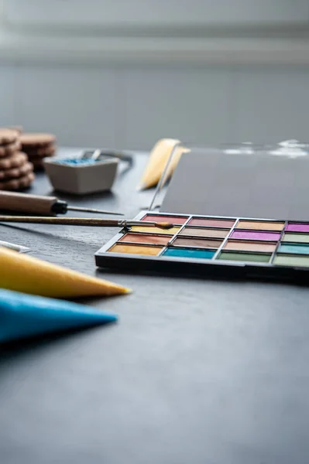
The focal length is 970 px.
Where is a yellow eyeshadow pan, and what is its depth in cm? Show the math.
Pixel: (135, 250)
Edges: (110, 248), (159, 250)
Size in the image = sqrt((159 - 110)**2 + (250 - 248)**2) = 49 px
Real size ~ 2.9 cm
Depth = focal length * real size / size in the image = 970 * 2.9 / 49 = 57.4 cm
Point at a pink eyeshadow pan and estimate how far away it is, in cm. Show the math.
Pixel: (255, 235)
Edges: (231, 233), (279, 237)
Size in the image = sqrt((279 - 231)**2 + (237 - 233)**2) = 48 px
Real size ~ 3.0 cm
Depth = focal length * real size / size in the image = 970 * 3.0 / 48 = 60.6 cm
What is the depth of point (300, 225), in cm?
60.7
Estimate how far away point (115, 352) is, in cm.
45.8
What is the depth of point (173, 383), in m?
0.434
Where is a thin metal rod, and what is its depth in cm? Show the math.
Pixel: (93, 210)
Edges: (66, 207), (123, 214)
Size in the image = sqrt((123 - 66)**2 + (214 - 207)**2) = 57 px
Real size ~ 3.9 cm
Depth = focal length * real size / size in the image = 970 * 3.9 / 57 = 66.4 cm
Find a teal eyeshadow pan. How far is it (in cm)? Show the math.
Pixel: (189, 253)
Edges: (164, 252), (214, 254)
Size in the image = sqrt((214 - 164)**2 + (254 - 252)**2) = 50 px
Real size ~ 2.9 cm
Depth = focal length * real size / size in the image = 970 * 2.9 / 50 = 56.3 cm
